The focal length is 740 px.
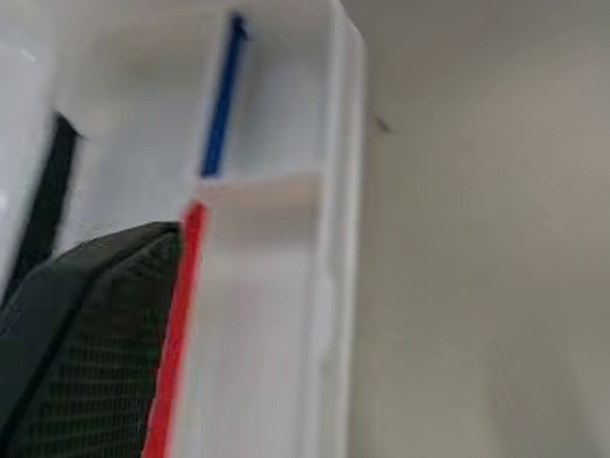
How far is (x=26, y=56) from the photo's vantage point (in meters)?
0.22

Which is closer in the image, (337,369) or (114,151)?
(337,369)

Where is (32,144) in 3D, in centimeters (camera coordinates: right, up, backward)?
(-7.6, 2.4, -21.3)

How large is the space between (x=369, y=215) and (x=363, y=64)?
5.0 cm

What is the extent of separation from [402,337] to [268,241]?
0.143 feet

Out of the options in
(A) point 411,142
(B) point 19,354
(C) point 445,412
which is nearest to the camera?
(B) point 19,354

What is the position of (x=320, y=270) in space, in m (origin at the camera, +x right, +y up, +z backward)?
(0.004, -0.010, -0.177)

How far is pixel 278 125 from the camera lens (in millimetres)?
212

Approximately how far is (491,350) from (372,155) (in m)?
0.06

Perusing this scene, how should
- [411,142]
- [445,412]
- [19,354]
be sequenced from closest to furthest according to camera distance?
[19,354] → [445,412] → [411,142]

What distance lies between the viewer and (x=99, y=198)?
21.2 cm

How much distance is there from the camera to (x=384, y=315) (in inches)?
6.91

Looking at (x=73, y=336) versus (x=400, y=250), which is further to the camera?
(x=400, y=250)

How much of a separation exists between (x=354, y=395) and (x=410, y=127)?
7.5cm

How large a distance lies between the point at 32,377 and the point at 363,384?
0.11 metres

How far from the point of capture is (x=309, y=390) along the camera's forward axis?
0.17 meters

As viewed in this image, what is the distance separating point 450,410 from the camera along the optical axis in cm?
16.1

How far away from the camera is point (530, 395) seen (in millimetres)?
156

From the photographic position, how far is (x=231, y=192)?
0.646ft

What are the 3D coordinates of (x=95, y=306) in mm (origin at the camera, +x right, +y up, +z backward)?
(-21, -8, -76)

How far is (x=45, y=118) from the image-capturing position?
0.714 ft

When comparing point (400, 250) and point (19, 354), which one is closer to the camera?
point (19, 354)

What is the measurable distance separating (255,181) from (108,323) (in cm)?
11.4
